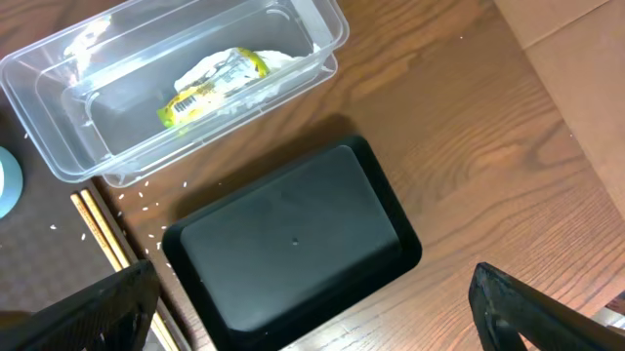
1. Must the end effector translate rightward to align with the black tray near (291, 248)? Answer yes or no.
No.
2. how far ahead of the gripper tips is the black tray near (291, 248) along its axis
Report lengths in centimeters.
25.8 centimeters.
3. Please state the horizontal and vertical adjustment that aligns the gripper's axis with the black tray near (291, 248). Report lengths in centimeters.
Left 2.5 centimeters, down 18.4 centimeters.
